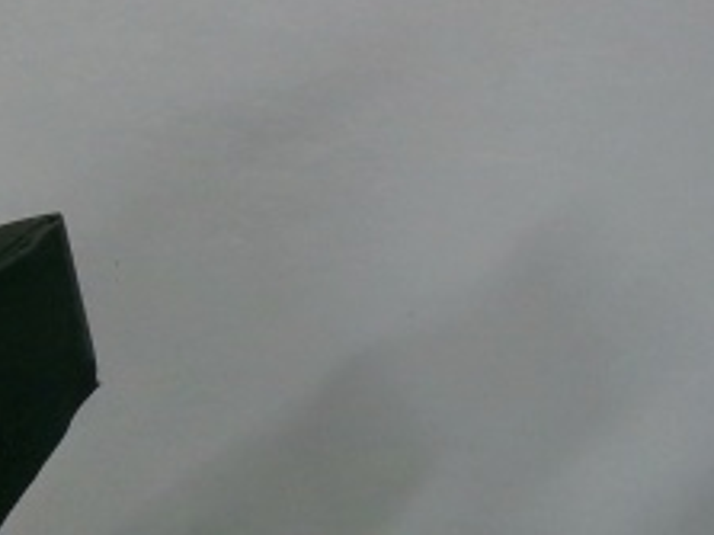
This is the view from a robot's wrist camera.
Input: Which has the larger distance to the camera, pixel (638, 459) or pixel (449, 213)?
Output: Pixel (449, 213).
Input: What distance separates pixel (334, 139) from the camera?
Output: 171 mm.
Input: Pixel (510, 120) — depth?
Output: 173 mm.
